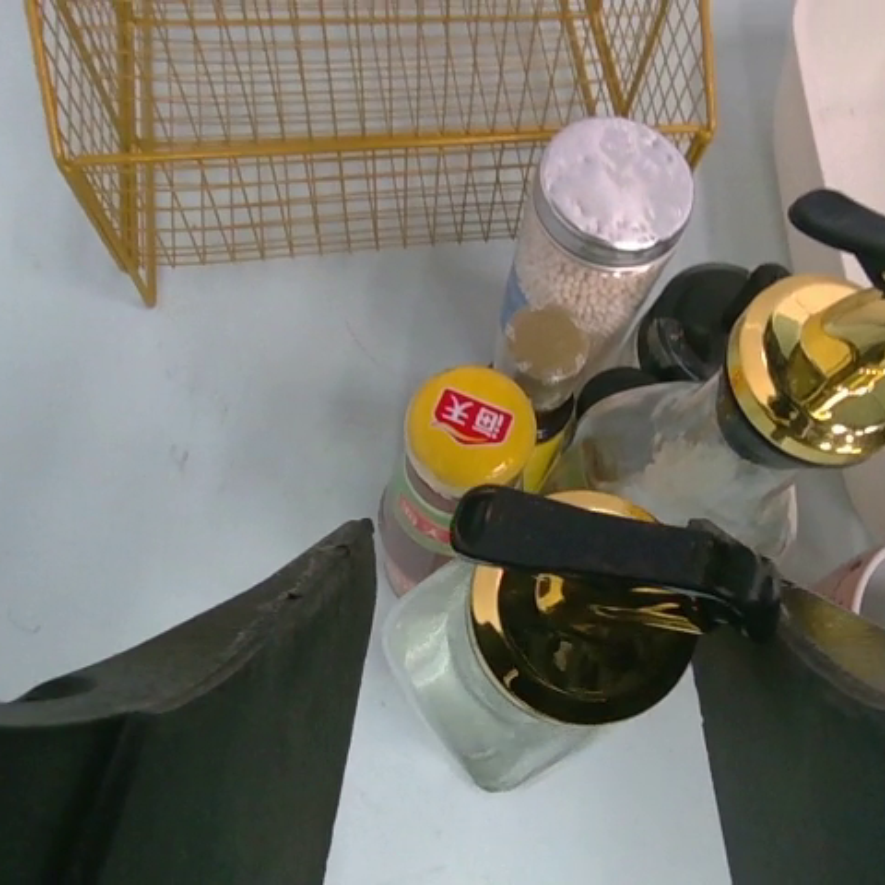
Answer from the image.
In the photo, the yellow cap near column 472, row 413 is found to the left of the gripper.
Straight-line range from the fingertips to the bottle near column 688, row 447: 4.6 centimetres.
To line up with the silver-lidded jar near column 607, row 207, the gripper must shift right.
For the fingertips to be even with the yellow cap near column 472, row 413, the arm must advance 5.3 centimetres.
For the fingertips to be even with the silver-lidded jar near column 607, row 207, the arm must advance 15.9 centimetres.
